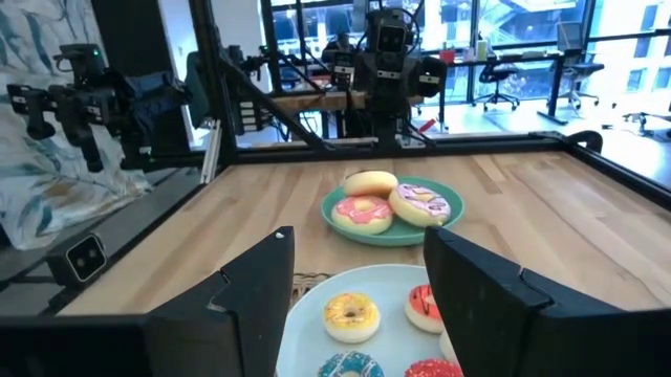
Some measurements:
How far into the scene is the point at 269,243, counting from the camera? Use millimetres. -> 92 millimetres.
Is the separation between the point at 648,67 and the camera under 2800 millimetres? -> Nope.
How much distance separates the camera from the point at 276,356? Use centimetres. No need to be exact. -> 9 centimetres.
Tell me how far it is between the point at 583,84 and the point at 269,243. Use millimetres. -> 5295 millimetres.
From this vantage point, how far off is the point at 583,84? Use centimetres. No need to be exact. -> 417 centimetres.
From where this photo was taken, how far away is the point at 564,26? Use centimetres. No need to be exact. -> 402 centimetres.
